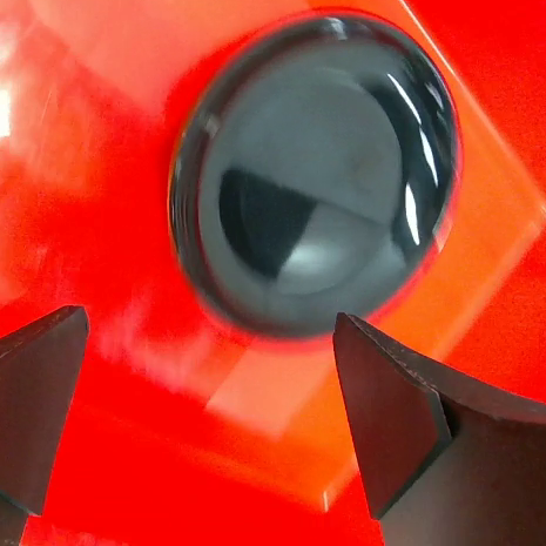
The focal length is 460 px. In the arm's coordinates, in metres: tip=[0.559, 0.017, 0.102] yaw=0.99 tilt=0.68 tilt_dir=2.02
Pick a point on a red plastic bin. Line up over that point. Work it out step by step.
Red plastic bin: at (27, 159)
Spot straight below the gripper: (150, 257)
Gap right in the picture ≈ -0.049 m
Gap up in the picture ≈ 0.047 m
Picture right, in the arm's axes = (cos(yaw), sin(yaw)) = (cos(0.99), sin(0.99)) = (0.549, 0.836)
Picture up, in the arm's axes = (-sin(yaw), cos(yaw)) = (-0.836, 0.549)
Move = gap right × picture right + gap up × picture up = -0.049 × (0.549, 0.836) + 0.047 × (-0.836, 0.549) = (-0.066, -0.015) m
Target = tip + move = (0.559, 0.017) + (-0.066, -0.015) = (0.493, 0.002) m
Distance to move = √((-0.066)² + (-0.015)²) = 0.068 m
Lined up before moving (within 0.02 m)? 0.068 ≥ 0.02, so no
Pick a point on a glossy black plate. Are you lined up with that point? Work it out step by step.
Glossy black plate: at (319, 172)
Spot straight below the gripper: (150, 257)
Gap right in the picture ≈ 0.080 m
Gap up in the picture ≈ 0.039 m
Picture right, in the arm's axes = (cos(yaw), sin(yaw)) = (cos(0.99), sin(0.99)) = (0.549, 0.836)
Picture up, in the arm's axes = (-sin(yaw), cos(yaw)) = (-0.836, 0.549)
Move = gap right × picture right + gap up × picture up = 0.080 × (0.549, 0.836) + 0.039 × (-0.836, 0.549) = (0.011, 0.088) m
Target = tip + move = (0.559, 0.017) + (0.011, 0.088) = (0.570, 0.105) m
Distance to move = √(0.011² + 0.088²) = 0.089 m
Lined up (within 0.02 m)? 0.089 ≥ 0.02, so no
